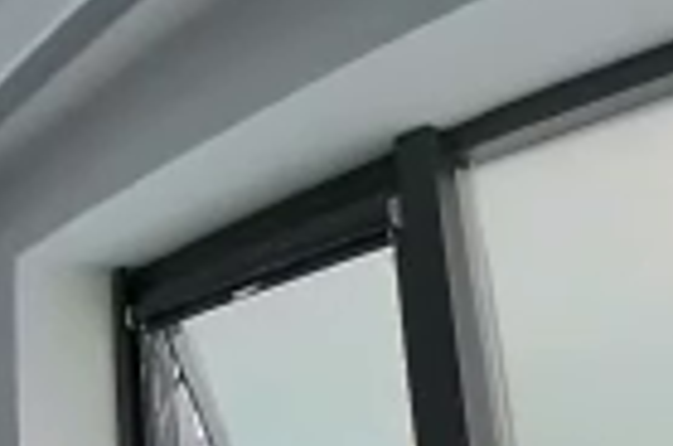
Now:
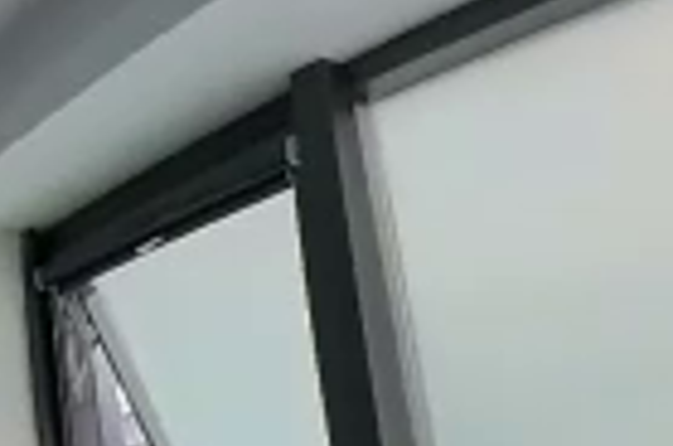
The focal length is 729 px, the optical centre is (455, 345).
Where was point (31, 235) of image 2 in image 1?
[123, 273]
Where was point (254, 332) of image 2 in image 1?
[342, 380]
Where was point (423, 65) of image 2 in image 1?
[525, 135]
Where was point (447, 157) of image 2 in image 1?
[544, 220]
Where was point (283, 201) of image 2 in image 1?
[382, 257]
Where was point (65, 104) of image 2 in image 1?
[180, 155]
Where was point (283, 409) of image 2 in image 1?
out of view
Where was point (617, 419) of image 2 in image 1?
out of view
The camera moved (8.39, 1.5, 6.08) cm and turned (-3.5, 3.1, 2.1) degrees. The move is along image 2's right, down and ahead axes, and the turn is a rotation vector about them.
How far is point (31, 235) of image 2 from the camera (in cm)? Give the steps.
Same point in image 1: (123, 273)
Lens distortion: too large to triangulate
Estimated depth ≈ 156.8 cm
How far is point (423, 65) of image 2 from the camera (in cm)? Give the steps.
Same point in image 1: (525, 135)
Lens distortion: too large to triangulate
Estimated depth ≈ 107.5 cm
